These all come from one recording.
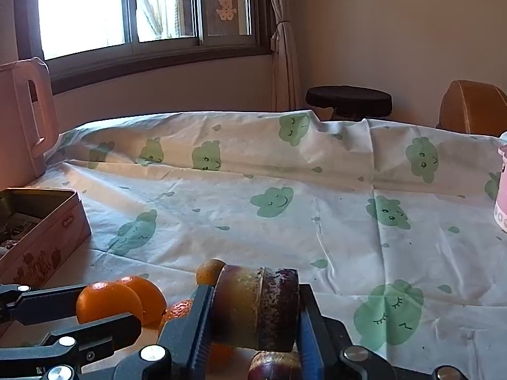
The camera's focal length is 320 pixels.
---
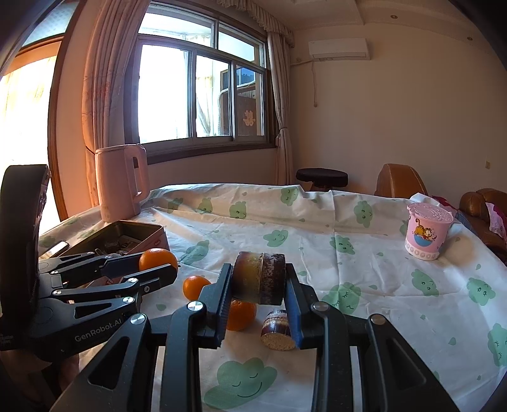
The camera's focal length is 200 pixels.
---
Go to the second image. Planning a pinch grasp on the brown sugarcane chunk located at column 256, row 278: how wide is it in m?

0.029 meters, roughly.

